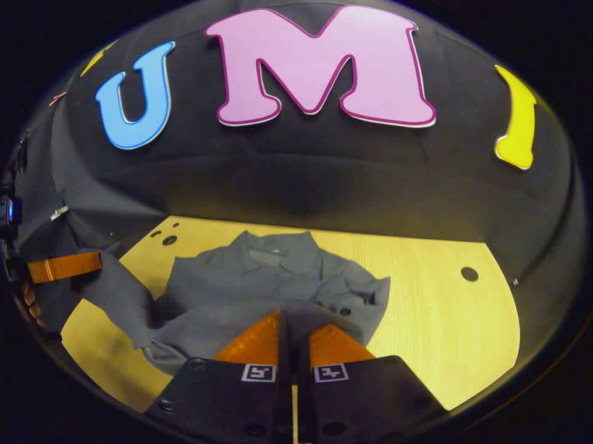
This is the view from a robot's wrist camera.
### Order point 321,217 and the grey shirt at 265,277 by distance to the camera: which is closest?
The grey shirt at 265,277.

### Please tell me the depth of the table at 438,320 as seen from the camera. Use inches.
9.5 inches.

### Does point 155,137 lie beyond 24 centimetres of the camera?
Yep.

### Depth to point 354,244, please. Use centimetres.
45.5 centimetres.

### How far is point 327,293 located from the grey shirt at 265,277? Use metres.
0.127 metres.

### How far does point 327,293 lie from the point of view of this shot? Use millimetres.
308 millimetres.

